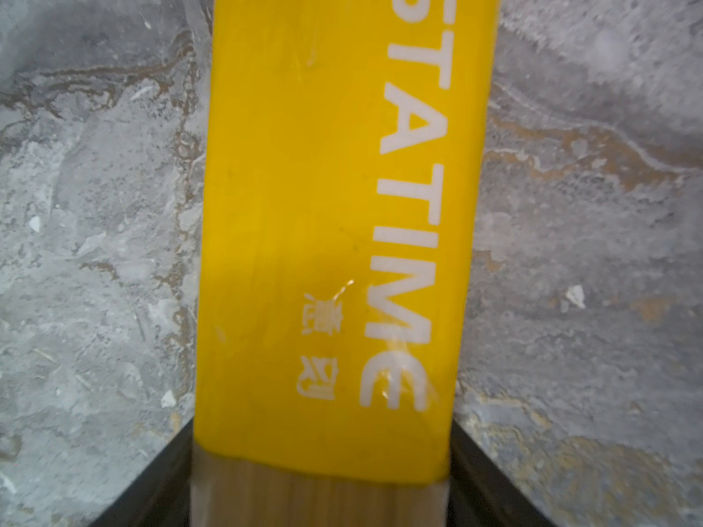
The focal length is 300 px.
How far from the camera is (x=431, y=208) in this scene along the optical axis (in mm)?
69

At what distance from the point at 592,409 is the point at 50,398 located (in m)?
0.199

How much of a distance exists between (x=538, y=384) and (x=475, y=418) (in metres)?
0.022

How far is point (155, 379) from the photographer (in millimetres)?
107

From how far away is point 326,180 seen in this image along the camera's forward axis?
6.8 centimetres

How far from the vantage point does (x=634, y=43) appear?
10.3cm

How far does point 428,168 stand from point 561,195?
0.199 ft

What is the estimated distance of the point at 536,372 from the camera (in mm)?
103

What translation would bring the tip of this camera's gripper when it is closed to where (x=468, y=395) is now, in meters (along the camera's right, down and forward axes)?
(0.048, -0.009, 0.008)

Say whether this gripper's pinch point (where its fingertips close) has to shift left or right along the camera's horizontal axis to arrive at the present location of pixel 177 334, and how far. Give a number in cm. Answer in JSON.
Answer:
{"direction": "left", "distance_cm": 5.8}

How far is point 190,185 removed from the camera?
0.107 m

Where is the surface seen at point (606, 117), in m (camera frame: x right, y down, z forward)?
(0.081, -0.044, 0.103)

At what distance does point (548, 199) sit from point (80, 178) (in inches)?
6.89

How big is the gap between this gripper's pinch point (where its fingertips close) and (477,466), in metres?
0.044

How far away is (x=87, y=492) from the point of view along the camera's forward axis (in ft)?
0.354

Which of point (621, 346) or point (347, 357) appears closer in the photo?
point (347, 357)

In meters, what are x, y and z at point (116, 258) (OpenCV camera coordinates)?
(-0.094, -0.002, 0.108)

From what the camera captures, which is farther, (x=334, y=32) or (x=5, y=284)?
(x=5, y=284)

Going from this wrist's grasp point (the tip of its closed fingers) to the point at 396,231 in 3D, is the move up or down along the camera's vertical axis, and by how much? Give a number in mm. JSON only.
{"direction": "up", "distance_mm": 56}

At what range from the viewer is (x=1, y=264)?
11.0 cm

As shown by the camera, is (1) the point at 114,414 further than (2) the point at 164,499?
Yes

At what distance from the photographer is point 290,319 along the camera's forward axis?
0.066m

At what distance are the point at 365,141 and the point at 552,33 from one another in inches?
3.34

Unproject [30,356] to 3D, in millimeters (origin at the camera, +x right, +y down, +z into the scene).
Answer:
(-134, 36, 109)

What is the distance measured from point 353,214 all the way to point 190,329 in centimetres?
8.1
